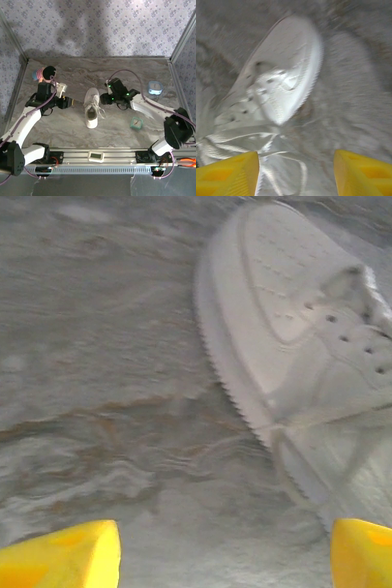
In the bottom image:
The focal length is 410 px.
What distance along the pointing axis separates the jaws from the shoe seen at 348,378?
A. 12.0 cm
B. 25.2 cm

A.

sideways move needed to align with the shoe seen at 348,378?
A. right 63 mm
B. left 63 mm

A.

